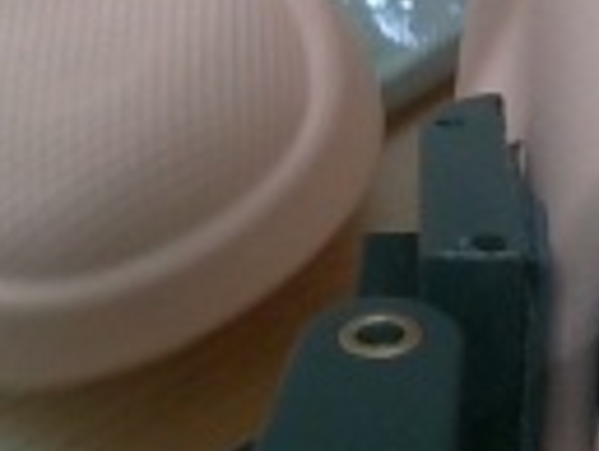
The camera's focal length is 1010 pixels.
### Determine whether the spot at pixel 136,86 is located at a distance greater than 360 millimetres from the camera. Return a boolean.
False

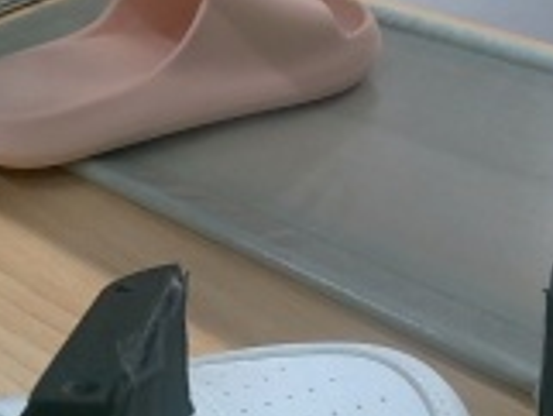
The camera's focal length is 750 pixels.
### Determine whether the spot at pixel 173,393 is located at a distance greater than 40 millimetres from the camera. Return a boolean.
True

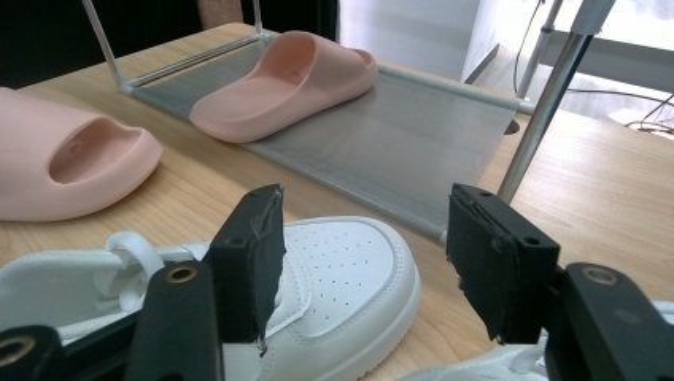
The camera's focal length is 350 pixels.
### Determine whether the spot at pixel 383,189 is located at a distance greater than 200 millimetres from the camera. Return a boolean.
True

